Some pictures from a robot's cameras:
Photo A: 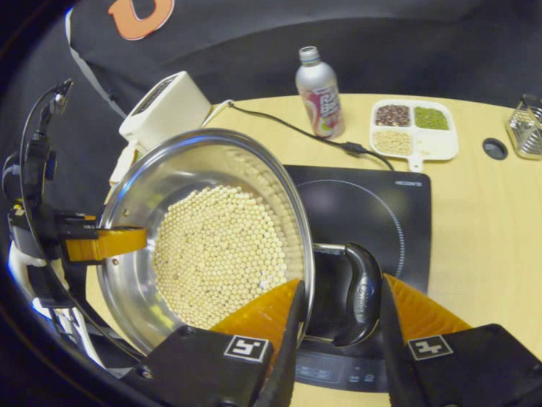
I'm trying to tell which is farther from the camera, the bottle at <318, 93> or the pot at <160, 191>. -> The bottle
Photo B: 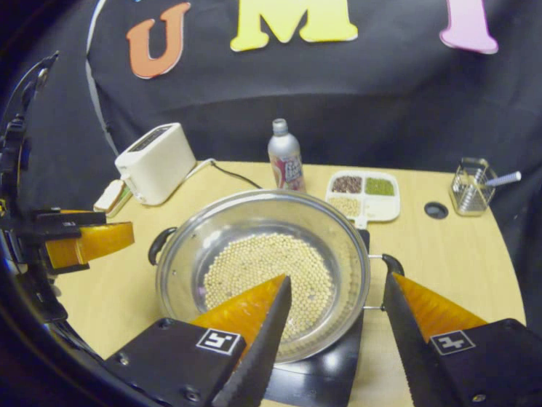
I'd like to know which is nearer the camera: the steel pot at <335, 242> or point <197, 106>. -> The steel pot at <335, 242>
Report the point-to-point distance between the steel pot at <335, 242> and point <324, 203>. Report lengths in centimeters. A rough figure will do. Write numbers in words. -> Six centimetres
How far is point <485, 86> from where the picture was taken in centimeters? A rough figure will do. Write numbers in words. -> Thirty-three centimetres
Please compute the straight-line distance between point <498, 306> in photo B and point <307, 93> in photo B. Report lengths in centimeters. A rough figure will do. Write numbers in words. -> Seventy centimetres
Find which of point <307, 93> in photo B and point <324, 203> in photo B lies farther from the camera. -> Point <307, 93> in photo B
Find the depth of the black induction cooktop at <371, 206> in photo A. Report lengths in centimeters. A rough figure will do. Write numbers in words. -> Twenty-eight centimetres
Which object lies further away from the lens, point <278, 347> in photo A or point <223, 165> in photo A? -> Point <223, 165> in photo A
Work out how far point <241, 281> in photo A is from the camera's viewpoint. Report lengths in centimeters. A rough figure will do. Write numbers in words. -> Twenty-one centimetres
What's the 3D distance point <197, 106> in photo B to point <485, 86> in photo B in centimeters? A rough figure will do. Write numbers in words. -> Eighty-seven centimetres
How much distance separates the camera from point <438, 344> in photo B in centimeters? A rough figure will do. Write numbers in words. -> Five centimetres
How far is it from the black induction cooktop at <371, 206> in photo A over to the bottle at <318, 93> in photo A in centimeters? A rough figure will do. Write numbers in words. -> Twenty-one centimetres
